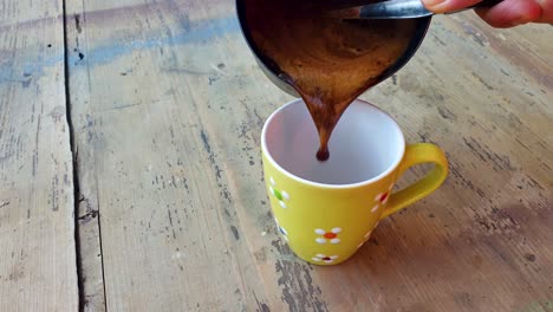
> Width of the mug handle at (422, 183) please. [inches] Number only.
1.0
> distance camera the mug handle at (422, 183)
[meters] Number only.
0.476
